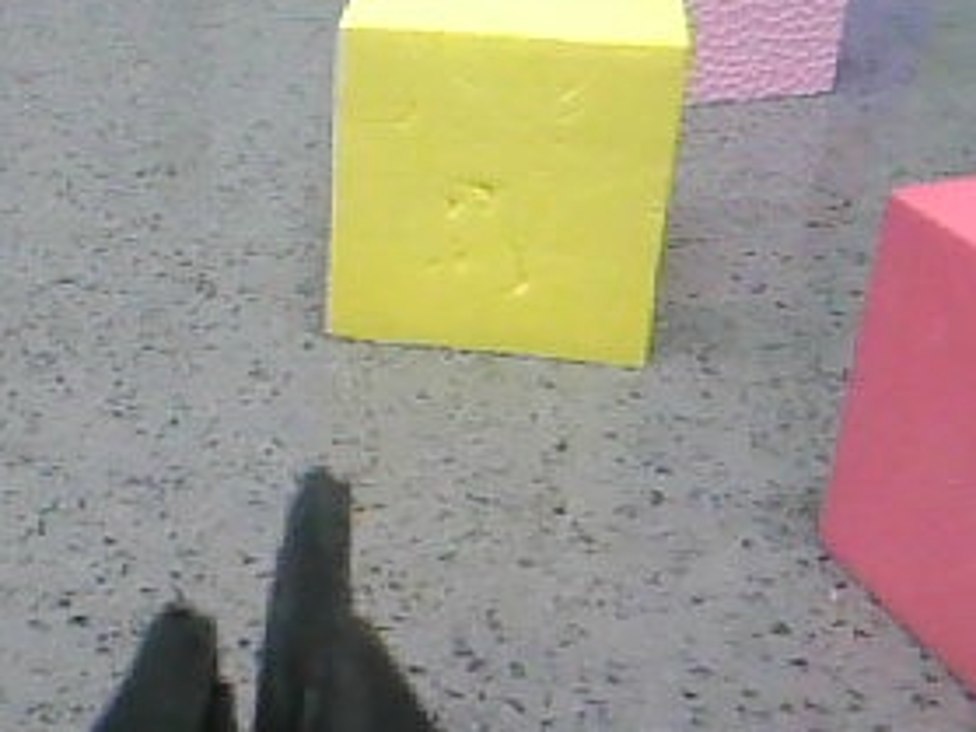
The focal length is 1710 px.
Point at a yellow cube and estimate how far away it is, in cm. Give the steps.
Position in the image: (512, 75)
Endpoints: (332, 136), (674, 161)
Size in pixels = sqrt((674 - 332)^2 + (161 - 136)^2) = 343 px
Physical size: about 6.0 cm
Distance = focal length * physical size / size in pixels = 1710 * 6.0 / 343 = 29.9 cm
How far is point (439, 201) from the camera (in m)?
0.309
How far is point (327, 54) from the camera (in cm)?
48.0
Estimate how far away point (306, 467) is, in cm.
28.5
